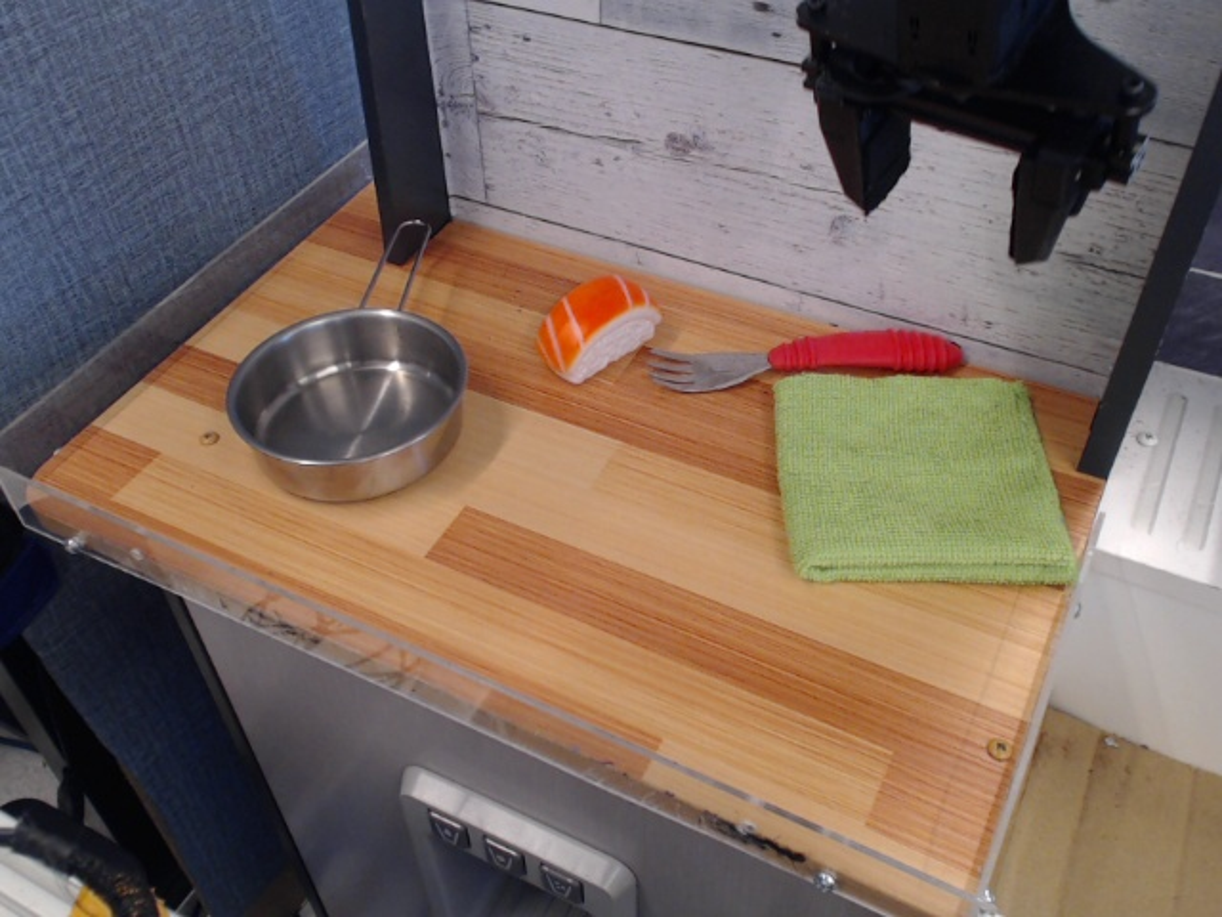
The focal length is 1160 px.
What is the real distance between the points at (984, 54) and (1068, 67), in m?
0.024
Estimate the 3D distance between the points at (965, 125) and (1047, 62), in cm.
3.0
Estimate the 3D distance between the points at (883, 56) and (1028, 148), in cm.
4.7
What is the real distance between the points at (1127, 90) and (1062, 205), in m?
0.035
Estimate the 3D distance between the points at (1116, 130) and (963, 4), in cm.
5.3
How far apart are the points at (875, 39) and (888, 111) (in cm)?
2.7
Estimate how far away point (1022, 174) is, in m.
0.318
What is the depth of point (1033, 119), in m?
0.319
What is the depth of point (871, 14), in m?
0.330
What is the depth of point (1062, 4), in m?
0.313
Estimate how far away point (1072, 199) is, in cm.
31.9
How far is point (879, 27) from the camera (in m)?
0.326
